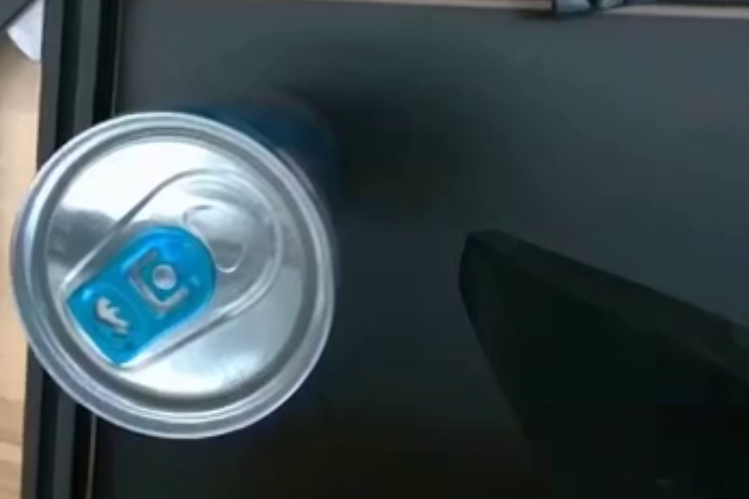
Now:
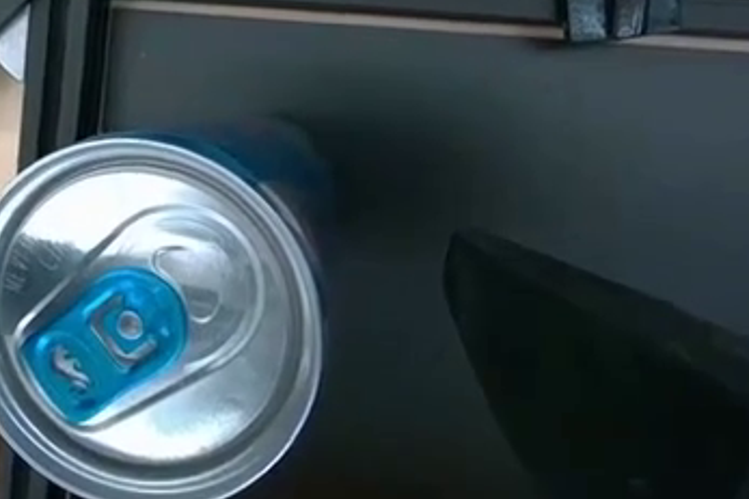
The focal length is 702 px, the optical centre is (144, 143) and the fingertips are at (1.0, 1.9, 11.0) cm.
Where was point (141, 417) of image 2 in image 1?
[174, 358]
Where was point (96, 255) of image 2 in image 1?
[132, 216]
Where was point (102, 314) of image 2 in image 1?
[139, 268]
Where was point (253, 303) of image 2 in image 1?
[273, 255]
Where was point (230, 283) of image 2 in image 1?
[252, 237]
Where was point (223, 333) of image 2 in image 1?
[246, 281]
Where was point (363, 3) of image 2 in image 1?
out of view
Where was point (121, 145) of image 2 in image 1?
[153, 118]
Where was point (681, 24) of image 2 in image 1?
out of view
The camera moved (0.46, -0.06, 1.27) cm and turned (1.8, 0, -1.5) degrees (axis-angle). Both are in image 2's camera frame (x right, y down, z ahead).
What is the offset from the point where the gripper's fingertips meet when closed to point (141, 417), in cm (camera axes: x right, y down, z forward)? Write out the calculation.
In image 1: (174, 358)
Lens distortion: small
Corrected for the turn = (174, 358) rotated by (-1.8, 0, 1.5) degrees = (168, 383)
Parallax in y = 383 - 417 = -34 px
Pixels from centre = 383 - 143 = 240 px
Depth = (focal length * move down - pixels from centre * move ahead) / parallax = (702 * (-0.06) - 240 * 1.27) / (-34) = (-42.12 - 304.8) / (-34) = -346.92 / (-34) = 10.2 cm
Right of the camera = (x - centre x) * depth / focal length = (141 - 144) * 10.2 / 702 = 0.0 cm
Down from the camera = (y - centre y) * depth / focal length = (417 - 143) * 10.2 / 702 = 4.0 cm
From the fingertips = (right, down, depth) - fingertips = (0.0, 4.0, 10.2) - (1.0, 1.9, 11.0) = (-1.0, 2.1, -0.8) cm
Between the fingers? maybe
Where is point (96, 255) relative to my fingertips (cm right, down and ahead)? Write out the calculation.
In image 1: (132, 216)
Lens distortion: small
Corrected for the turn = (132, 216) rotated by (-1.8, 0, 1.5) degrees = (130, 238)
Parallax in x = 130 - 96 = 34 px
Pixels from centre = 130 - 144 = -14 px
Depth = (focal length * move right - pixels from centre * move ahead) / parallax = (702 * 0.46 - (-14) * 1.27) / 34 = (322.92 - (-17.78)) / 34 = 340.7 / 34 = 10.0 cm
Right of the camera = (x - centre x) * depth / focal length = (96 - 144) * 10.0 / 702 = -0.7 cm
Down from the camera = (y - centre y) * depth / focal length = (255 - 143) * 10.0 / 702 = 1.6 cm
From the fingertips = (right, down, depth) - fingertips = (-0.7, 1.6, 10.0) - (1.0, 1.9, 11.0) = (-1.7, -0.3, -1.0) cm
Between the fingers? yes
